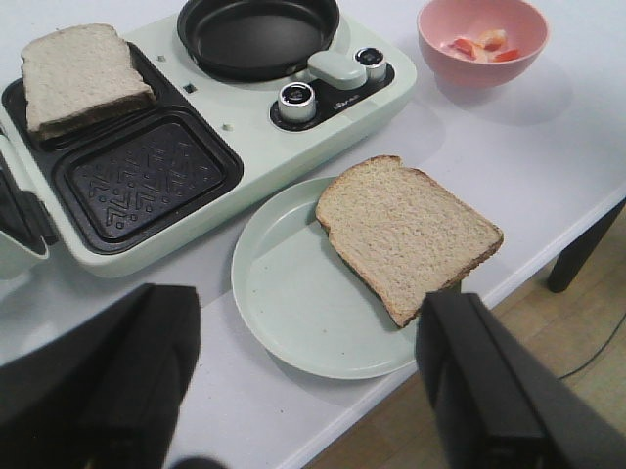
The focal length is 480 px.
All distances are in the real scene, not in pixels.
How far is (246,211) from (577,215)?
0.984ft

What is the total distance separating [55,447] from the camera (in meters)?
0.070

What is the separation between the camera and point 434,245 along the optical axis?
0.385 meters

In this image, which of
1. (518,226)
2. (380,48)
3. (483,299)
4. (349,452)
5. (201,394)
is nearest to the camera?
(201,394)

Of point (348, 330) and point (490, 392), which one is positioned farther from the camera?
point (348, 330)

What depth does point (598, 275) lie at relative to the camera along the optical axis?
1309 millimetres

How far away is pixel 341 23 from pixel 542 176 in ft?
0.841

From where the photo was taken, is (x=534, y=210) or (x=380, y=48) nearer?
(x=534, y=210)

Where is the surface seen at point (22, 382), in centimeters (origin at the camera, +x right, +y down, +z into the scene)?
(-4.3, 2.5, 7.1)

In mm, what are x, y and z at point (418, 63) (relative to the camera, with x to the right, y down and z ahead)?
(122, -175, 564)

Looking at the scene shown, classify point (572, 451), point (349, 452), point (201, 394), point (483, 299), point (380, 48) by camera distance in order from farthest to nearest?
point (349, 452) → point (380, 48) → point (483, 299) → point (201, 394) → point (572, 451)

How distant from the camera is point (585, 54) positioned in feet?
1.858

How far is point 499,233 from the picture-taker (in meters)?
0.374

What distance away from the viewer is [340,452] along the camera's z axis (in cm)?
102.7

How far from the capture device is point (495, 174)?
467mm

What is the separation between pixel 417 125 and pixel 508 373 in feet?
1.471

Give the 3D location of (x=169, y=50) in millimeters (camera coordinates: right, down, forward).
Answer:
(-148, -167, 494)

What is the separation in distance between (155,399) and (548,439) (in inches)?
2.37

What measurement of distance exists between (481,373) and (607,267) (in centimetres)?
146.6

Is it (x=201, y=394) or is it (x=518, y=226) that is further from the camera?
(x=518, y=226)

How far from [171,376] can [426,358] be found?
0.177 feet

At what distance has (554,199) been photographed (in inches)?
17.60

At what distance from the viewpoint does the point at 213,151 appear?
1.344 feet
